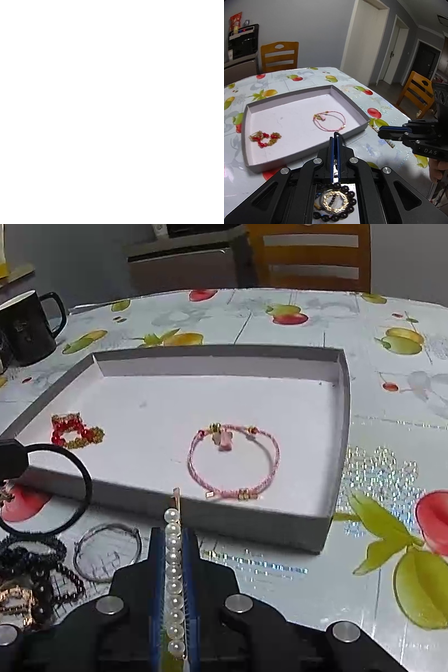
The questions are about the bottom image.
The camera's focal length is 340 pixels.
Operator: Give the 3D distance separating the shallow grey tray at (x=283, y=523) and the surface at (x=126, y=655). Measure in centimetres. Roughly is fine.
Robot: 13 centimetres
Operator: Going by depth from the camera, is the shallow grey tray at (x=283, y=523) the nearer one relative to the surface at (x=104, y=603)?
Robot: No
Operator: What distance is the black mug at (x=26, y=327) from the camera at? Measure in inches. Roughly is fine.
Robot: 18 inches
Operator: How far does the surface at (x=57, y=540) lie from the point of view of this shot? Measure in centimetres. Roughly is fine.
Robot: 22 centimetres
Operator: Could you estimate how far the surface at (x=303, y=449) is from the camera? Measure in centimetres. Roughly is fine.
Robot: 26 centimetres
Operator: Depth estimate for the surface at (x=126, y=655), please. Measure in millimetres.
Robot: 63 millimetres
